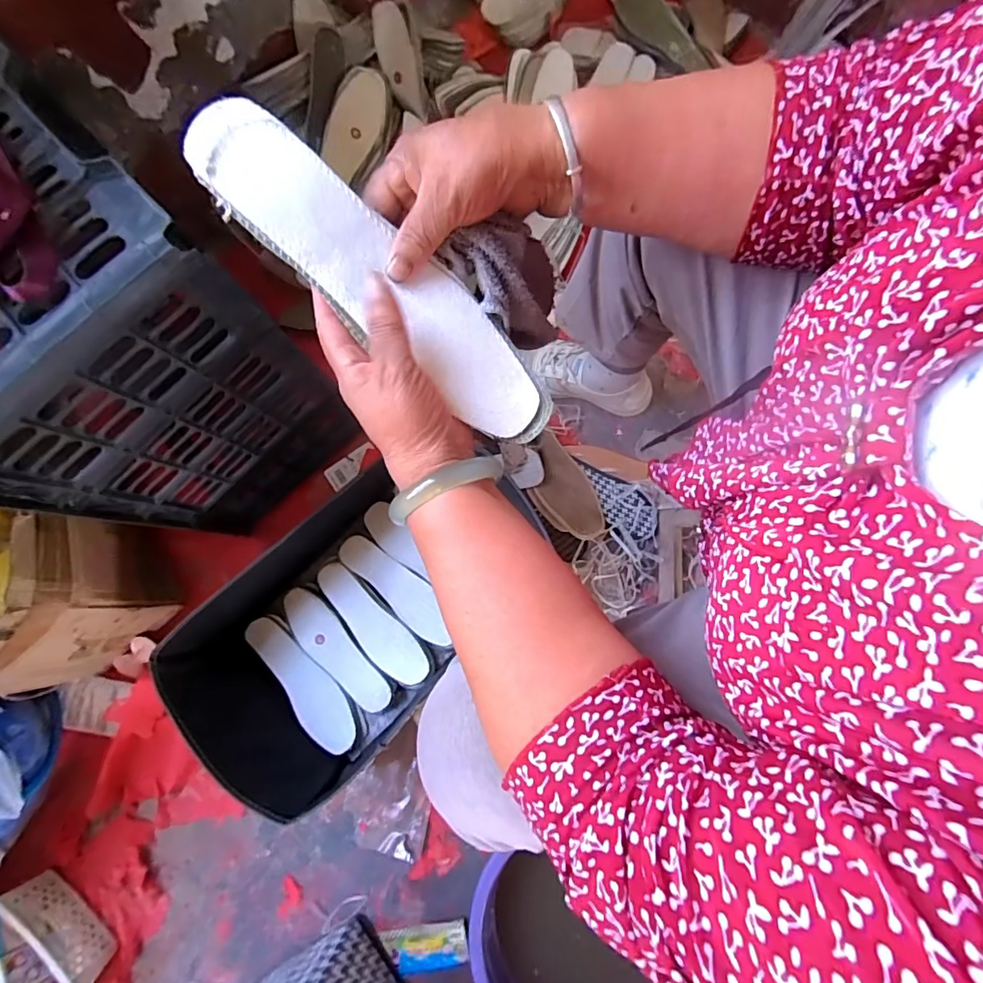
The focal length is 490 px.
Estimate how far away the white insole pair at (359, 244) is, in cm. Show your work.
Endpoints: (193, 119), (541, 430)
Actual span ~ 28.7 cm
Span in pixels = sqrt((541 - 193)**2 + (430 - 119)**2) = 467 px
Depth = focal length * actual span / span in pixels = 490 * 28.7 / 467 = 30.1 cm
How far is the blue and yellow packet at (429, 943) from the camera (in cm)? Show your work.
Endpoints: (383, 946), (466, 932)
Actual span ~ 11.9 cm
Span in pixels = sqrt((466 - 383)**2 + (946 - 932)**2) = 84 px
Depth = focal length * actual span / span in pixels = 490 * 11.9 / 84 = 69.4 cm
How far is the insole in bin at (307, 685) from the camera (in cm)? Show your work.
Endpoints: (261, 618), (346, 752)
Actual span ~ 24.0 cm
Span in pixels = sqrt((346 - 261)**2 + (752 - 618)**2) = 159 px
Depth = focal length * actual span / span in pixels = 490 * 24.0 / 159 = 74.0 cm
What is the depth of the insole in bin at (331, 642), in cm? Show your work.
Endpoints: (286, 595), (387, 707)
Actual span ~ 22.5 cm
Span in pixels = sqrt((387 - 286)**2 + (707 - 595)**2) = 151 px
Depth = focal length * actual span / span in pixels = 490 * 22.5 / 151 = 73.0 cm
